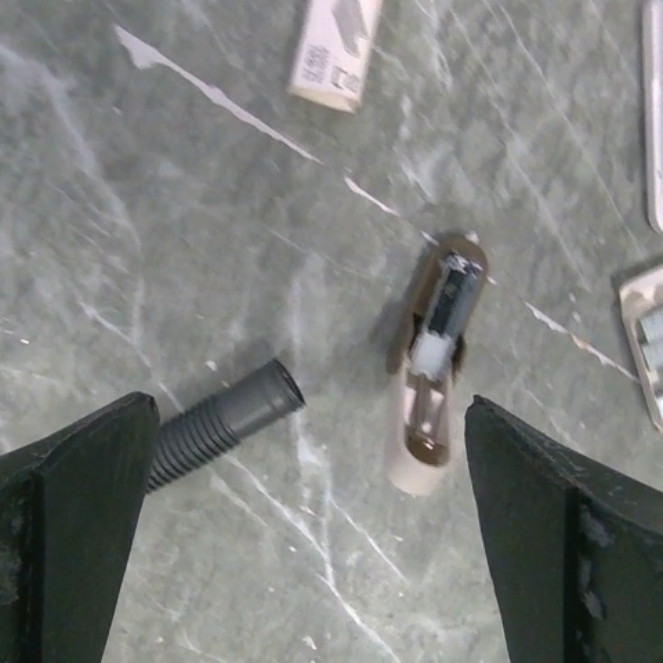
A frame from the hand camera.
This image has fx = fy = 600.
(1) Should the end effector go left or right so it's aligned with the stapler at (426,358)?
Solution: right
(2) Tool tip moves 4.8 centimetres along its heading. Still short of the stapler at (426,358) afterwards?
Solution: yes
